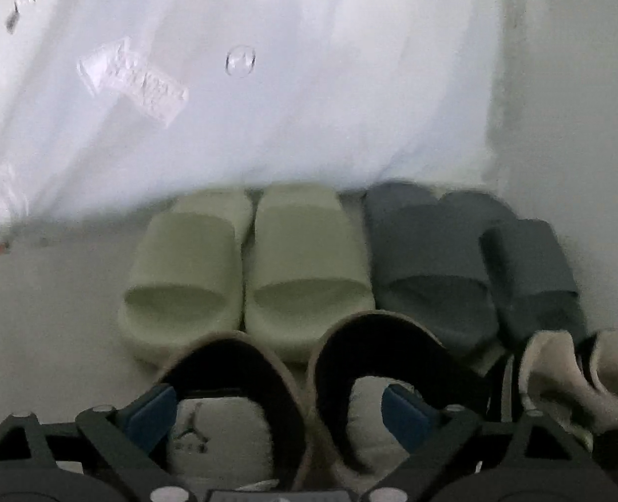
Estimate the distance from the camera to the point at (518, 163). Roughly is fine.
Answer:
41 cm
Quick one: the point at (184, 137) or the point at (196, 21), which is farther out from the camera?
Answer:
the point at (184, 137)
distance from camera to the point at (63, 261)? Roughly is fine.
Answer:
40 cm
Which of these is closer to the viewer: the point at (239, 286) or the point at (120, 180)?
Answer:
the point at (239, 286)
How far does the camera sit from the point at (128, 244)? Roughly is fine.
Answer:
42 cm
